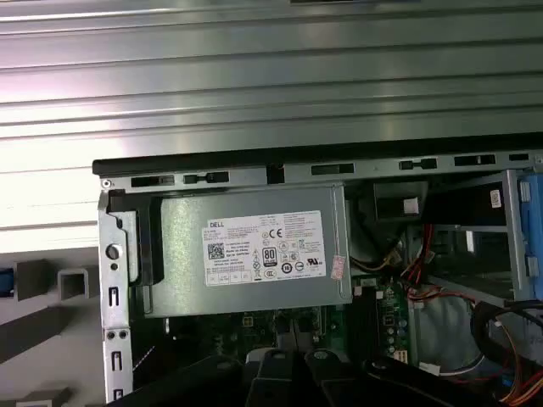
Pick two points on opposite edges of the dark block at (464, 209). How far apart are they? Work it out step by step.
Actual span ~ 2.9 cm
Edges: (464, 189), (464, 225)
Apparent span = 225 - 189 = 36 px
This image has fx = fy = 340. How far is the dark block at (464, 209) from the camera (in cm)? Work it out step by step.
Depth = focal length * actual span / apparent span = 340 * 2.9 / 36 = 27.4 cm
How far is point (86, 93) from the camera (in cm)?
37.9
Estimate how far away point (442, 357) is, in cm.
36.2
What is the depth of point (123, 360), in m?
0.20
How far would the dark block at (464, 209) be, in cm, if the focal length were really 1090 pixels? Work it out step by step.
Depth = focal length * actual span / apparent span = 1090 * 2.9 / 36 = 87.8 cm
